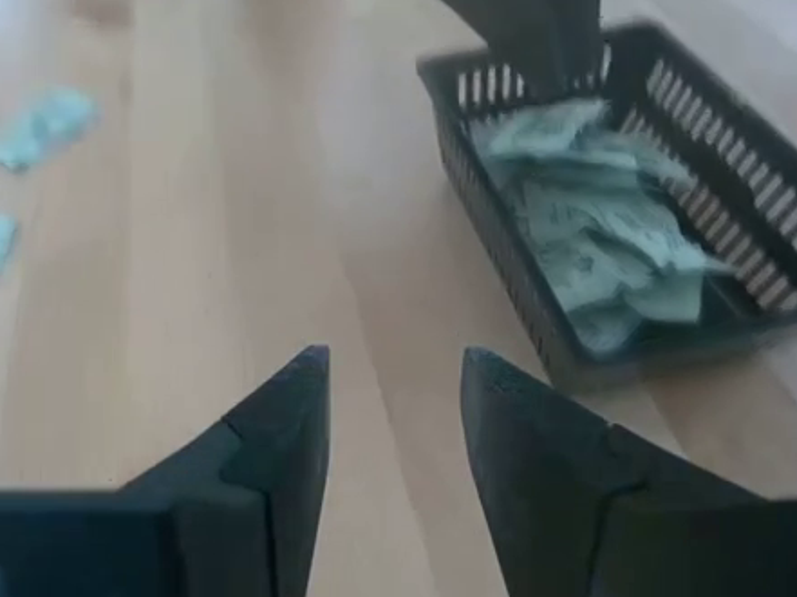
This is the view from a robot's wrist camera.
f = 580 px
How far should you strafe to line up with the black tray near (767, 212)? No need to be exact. Right by 0.15 m.
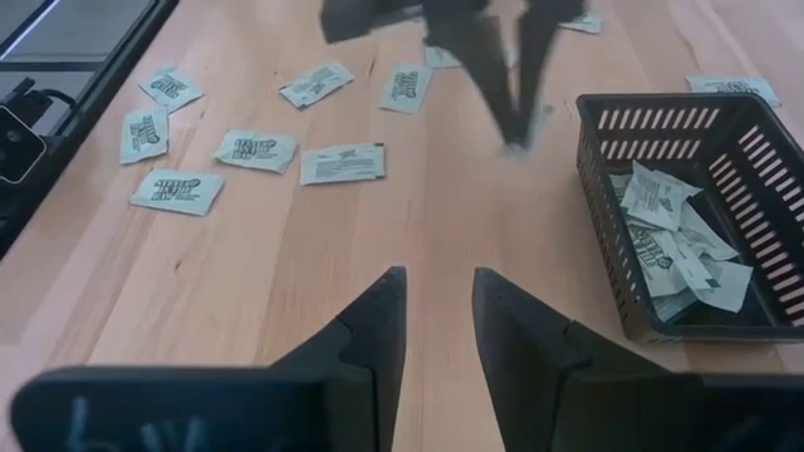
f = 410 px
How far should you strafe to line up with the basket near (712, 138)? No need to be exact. Right by 0.20 m.
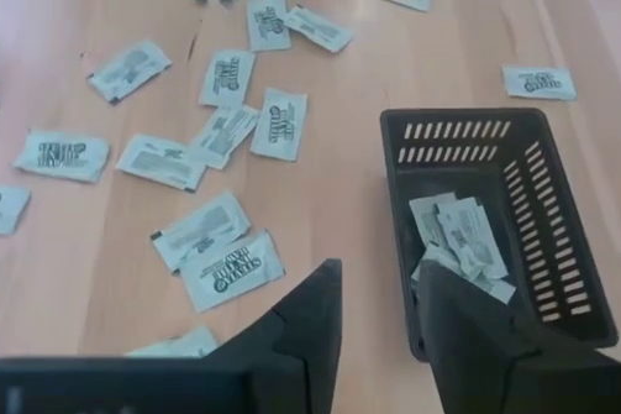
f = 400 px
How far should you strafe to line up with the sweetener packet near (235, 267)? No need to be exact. Left by 0.08 m.
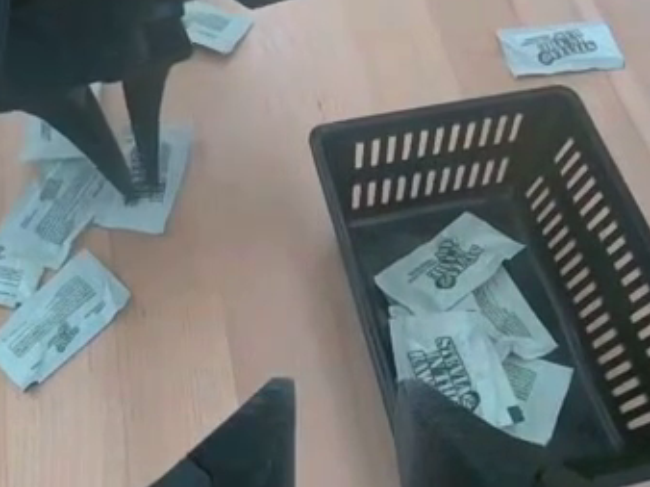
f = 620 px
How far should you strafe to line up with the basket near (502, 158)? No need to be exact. Right by 0.09 m.
